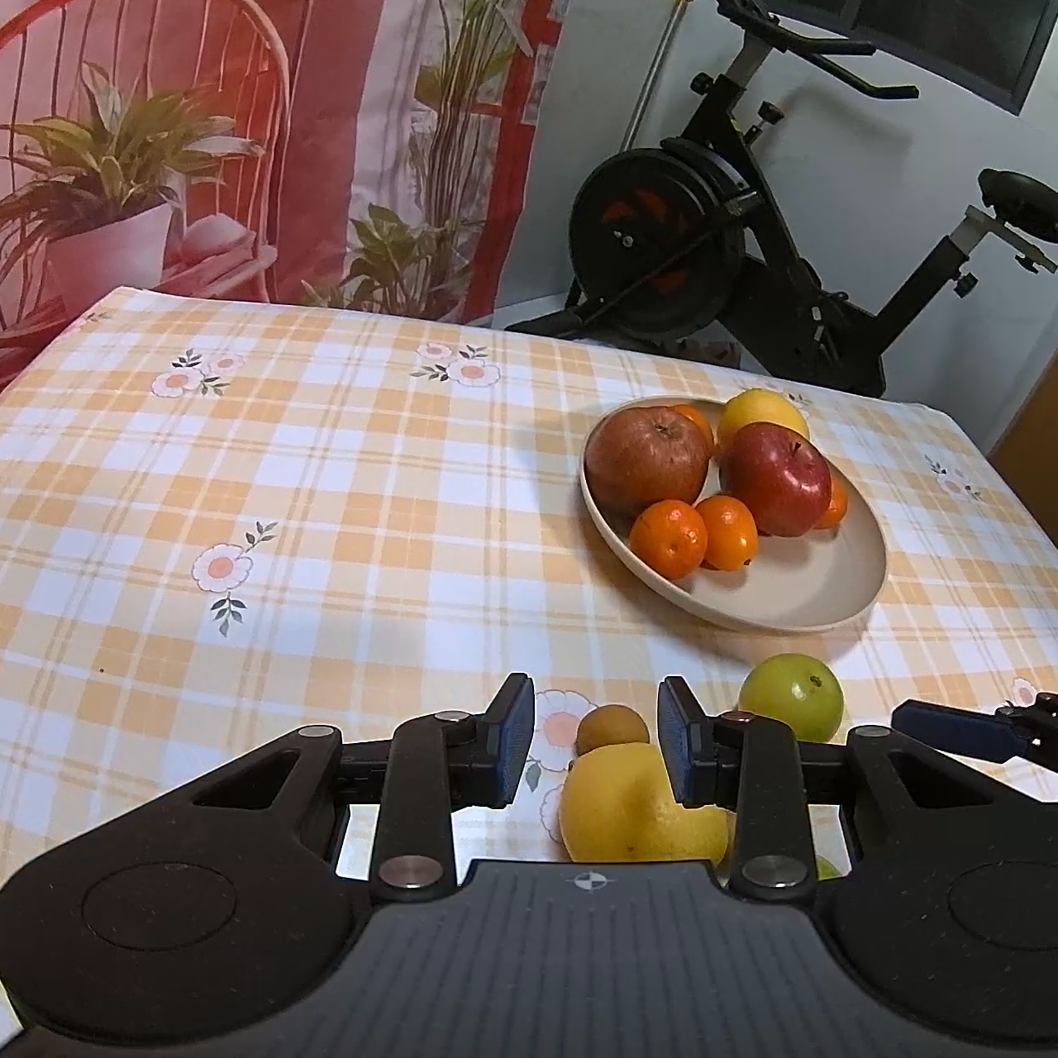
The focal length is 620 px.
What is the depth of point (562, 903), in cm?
5.6
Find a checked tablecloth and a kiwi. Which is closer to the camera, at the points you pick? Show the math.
Checked tablecloth: at (274, 497), depth ≈ 29.7 cm
Kiwi: at (612, 725), depth ≈ 23.3 cm
Compare the depths: 23.3 < 29.7
Closer to the camera: kiwi
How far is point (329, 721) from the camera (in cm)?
22.5
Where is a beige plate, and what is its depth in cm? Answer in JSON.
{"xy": [803, 600], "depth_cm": 33.7}
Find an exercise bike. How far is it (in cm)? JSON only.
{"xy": [730, 231], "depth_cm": 117.6}
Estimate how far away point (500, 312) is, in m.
1.540
